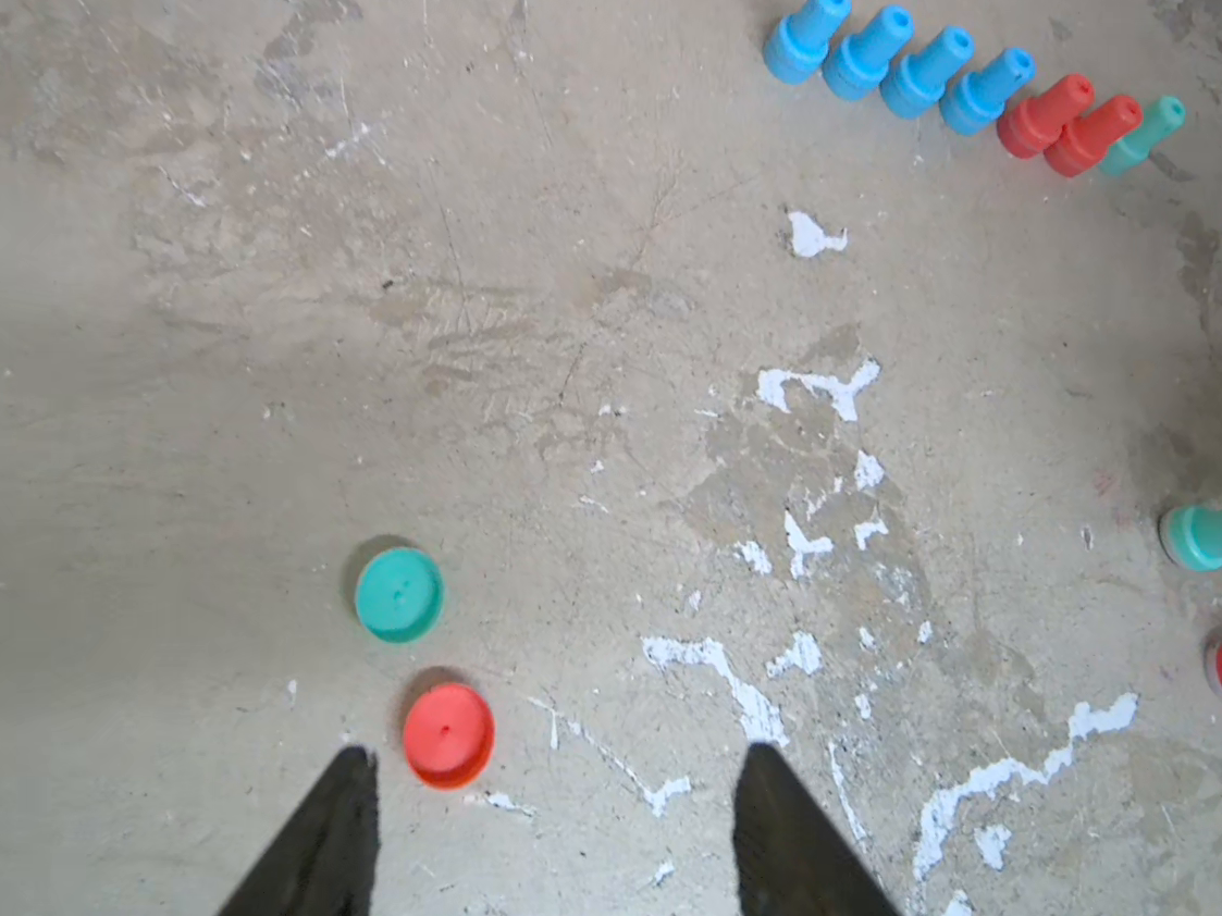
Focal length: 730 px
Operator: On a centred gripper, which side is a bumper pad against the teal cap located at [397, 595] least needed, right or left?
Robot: right
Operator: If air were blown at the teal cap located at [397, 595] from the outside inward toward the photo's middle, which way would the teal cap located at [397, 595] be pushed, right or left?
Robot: right
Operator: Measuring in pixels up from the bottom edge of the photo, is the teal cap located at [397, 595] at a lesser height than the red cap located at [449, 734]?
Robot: no
